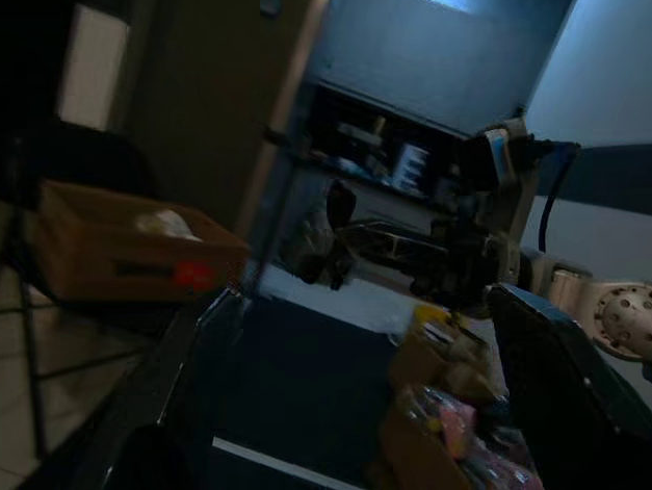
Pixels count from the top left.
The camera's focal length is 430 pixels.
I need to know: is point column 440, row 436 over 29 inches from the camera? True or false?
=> true
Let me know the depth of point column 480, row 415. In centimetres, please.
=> Estimated at 109.9 centimetres.
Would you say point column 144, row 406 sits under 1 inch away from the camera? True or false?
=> false
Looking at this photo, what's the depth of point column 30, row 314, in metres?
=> 0.970 metres.
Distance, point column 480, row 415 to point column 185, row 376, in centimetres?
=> It's about 119.1 centimetres.
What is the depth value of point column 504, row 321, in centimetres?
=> The camera is 9.9 centimetres from point column 504, row 321.
